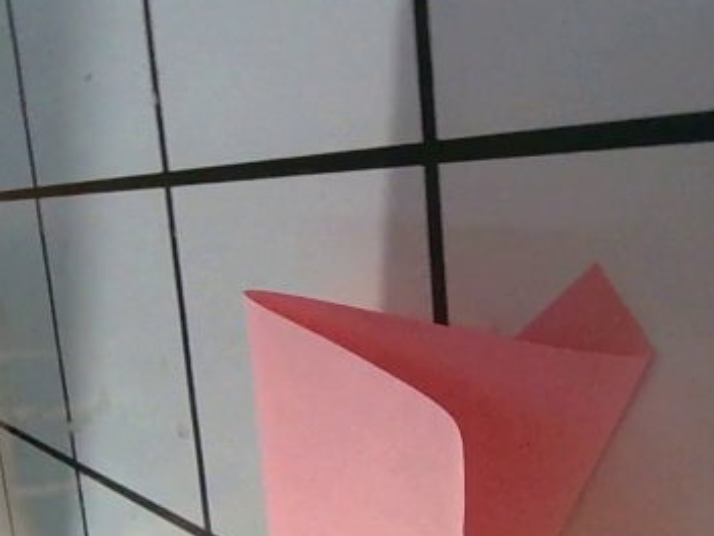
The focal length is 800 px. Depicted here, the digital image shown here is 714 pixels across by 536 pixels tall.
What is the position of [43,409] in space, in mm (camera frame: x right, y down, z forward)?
(-122, 56, 325)

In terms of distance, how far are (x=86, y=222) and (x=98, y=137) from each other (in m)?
0.03

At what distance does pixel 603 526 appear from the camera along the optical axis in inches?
4.72

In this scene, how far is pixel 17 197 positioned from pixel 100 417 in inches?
3.62

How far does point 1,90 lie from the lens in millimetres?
309

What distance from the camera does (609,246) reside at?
0.11m

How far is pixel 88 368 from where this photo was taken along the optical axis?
11.11 inches

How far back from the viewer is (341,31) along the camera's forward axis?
15.5cm

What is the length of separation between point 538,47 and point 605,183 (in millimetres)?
23

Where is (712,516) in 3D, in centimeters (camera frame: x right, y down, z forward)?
(5.0, 3.5, 10.5)

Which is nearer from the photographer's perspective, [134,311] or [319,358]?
[319,358]

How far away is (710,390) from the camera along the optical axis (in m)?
0.10

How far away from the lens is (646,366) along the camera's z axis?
11.0 cm

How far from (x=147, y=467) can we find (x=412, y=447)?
0.13 meters

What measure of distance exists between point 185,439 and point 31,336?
12.1 centimetres

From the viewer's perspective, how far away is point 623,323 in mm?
113

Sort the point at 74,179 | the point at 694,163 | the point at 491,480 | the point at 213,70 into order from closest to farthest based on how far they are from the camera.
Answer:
the point at 694,163
the point at 491,480
the point at 213,70
the point at 74,179

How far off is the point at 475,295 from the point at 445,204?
0.66 inches

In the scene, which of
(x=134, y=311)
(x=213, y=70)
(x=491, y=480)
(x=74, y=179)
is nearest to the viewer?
(x=491, y=480)

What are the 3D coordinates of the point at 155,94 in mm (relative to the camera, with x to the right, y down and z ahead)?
(-51, -44, 217)

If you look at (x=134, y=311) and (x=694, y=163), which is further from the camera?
(x=134, y=311)

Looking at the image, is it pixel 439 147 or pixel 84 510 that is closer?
pixel 439 147

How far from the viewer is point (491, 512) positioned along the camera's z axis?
0.13 m
